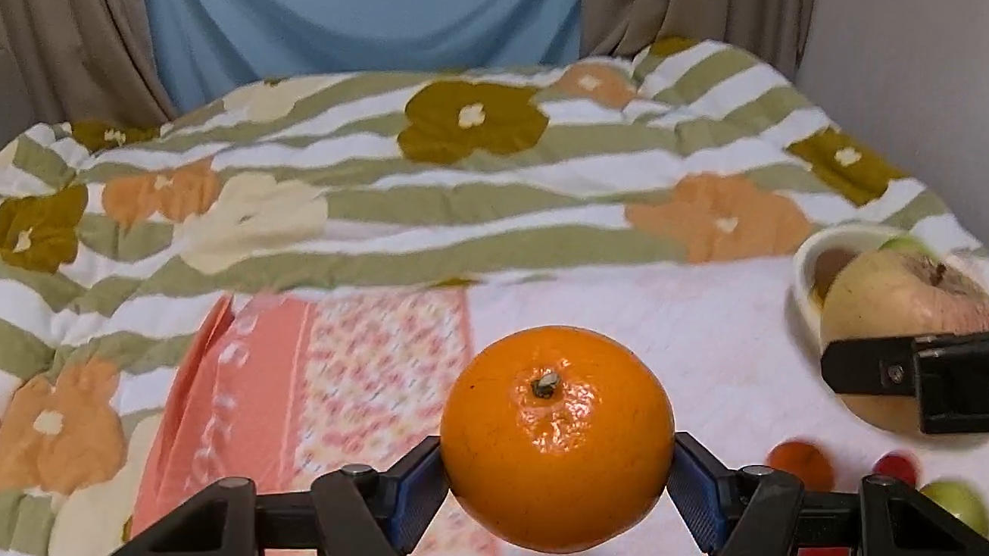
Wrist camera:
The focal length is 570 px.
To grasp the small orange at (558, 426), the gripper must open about 5.8cm.
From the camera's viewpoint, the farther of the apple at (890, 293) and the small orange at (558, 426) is the apple.
